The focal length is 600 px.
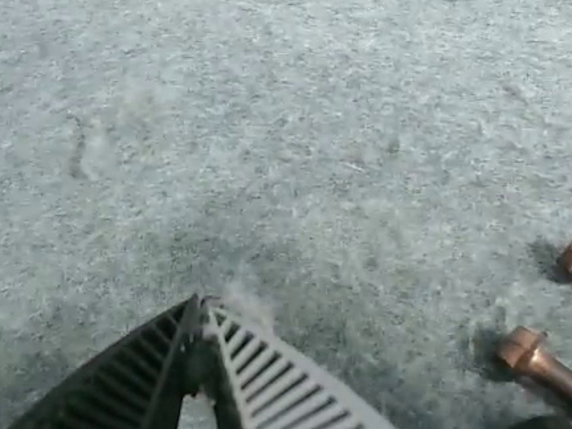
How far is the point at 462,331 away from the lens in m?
0.22

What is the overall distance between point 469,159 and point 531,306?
7.9 centimetres

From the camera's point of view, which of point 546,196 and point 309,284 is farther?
point 546,196

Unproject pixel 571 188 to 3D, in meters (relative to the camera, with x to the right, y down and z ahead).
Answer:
(0.122, -0.011, 0.270)

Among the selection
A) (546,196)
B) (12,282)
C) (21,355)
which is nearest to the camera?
(21,355)

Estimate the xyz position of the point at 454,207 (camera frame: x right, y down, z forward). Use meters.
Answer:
(0.071, -0.003, 0.260)

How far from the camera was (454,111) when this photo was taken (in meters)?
0.30

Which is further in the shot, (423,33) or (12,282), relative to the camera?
(423,33)

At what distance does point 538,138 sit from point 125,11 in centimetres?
24.3

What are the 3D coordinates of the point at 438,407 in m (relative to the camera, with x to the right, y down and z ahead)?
(0.050, 0.063, 0.200)

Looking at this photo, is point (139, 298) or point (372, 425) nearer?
point (372, 425)

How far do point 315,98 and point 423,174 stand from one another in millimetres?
71

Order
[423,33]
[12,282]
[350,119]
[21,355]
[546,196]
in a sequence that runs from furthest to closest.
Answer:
[423,33] → [350,119] → [546,196] → [12,282] → [21,355]

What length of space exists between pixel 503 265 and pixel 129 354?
174mm

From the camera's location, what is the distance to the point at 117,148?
277 millimetres

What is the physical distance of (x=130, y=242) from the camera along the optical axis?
0.788 feet

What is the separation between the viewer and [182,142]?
0.924 feet

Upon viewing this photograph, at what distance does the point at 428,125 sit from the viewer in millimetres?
296

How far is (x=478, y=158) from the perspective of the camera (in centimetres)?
28.1

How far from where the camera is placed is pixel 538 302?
0.752ft

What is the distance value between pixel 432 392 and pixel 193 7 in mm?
268

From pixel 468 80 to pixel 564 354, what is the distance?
0.16m

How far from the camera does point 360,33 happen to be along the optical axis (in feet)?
1.14
